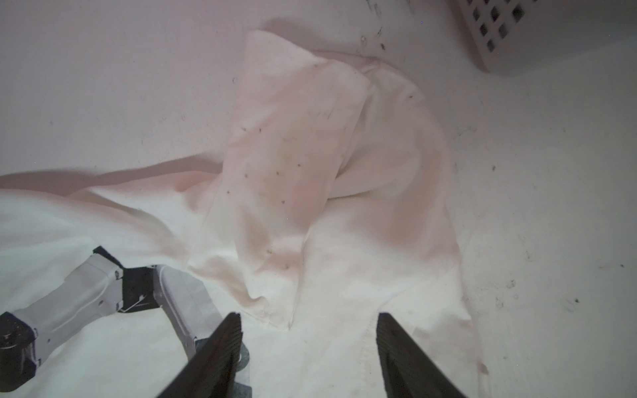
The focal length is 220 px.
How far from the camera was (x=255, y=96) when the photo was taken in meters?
0.146

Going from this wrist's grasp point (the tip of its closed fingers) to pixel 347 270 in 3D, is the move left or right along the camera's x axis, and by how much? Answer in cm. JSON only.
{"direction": "right", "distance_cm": 3.1}

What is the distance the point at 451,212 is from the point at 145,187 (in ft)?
0.734

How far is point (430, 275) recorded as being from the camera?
155 mm

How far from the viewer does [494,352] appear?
15.1 cm

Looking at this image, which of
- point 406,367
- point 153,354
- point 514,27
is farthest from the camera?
point 153,354

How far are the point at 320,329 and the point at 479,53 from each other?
0.216 m

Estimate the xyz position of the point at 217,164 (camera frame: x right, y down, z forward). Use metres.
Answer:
(-0.068, -0.024, 0.171)

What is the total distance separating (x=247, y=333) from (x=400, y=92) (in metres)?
0.200

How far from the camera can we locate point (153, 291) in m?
0.173

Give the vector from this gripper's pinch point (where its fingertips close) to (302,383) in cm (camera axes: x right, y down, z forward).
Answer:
(-0.2, 7.5, 6.7)

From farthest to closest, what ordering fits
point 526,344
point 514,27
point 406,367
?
1. point 526,344
2. point 514,27
3. point 406,367

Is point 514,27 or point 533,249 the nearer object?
point 514,27

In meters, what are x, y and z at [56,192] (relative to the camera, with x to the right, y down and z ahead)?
(-0.205, -0.005, 0.183)

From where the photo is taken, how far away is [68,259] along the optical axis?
18.0 centimetres

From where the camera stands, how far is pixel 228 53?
174 mm

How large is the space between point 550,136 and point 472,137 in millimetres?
50

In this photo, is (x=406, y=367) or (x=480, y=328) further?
(x=480, y=328)

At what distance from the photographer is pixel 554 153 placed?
151 mm

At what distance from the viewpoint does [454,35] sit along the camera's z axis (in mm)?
159

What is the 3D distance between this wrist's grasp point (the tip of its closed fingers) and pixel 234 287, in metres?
0.087

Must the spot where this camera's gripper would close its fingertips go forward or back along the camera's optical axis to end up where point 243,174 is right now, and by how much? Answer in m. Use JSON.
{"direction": "forward", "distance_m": 0.045}

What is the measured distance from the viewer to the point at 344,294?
0.526 feet

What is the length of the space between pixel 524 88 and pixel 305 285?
0.202m

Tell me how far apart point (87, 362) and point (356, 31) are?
318 millimetres

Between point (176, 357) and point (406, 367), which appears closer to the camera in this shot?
point (406, 367)

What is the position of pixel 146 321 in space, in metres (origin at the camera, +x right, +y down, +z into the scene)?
(-0.124, 0.090, 0.173)
